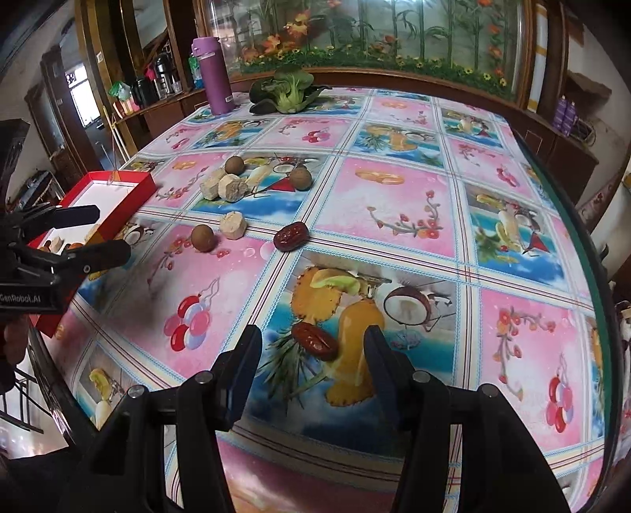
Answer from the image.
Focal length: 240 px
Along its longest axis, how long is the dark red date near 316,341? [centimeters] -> 3.2 centimeters
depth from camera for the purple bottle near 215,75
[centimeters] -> 40.2 centimeters
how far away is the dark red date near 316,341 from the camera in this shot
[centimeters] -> 13.3 centimeters
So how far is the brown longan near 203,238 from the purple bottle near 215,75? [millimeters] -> 494 millimeters
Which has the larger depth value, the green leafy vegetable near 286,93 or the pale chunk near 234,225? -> the green leafy vegetable
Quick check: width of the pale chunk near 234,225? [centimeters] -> 2.3 centimeters
